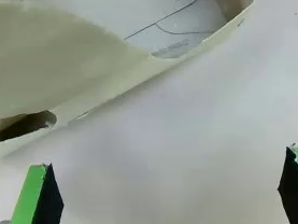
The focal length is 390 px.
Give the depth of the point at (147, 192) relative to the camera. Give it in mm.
245 millimetres

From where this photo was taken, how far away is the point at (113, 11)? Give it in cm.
24.2 centimetres

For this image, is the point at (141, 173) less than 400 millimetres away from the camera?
yes

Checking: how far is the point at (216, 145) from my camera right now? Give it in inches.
9.3 inches

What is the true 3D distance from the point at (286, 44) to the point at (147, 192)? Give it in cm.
12.6 centimetres

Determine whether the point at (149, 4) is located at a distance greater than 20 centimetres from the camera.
yes

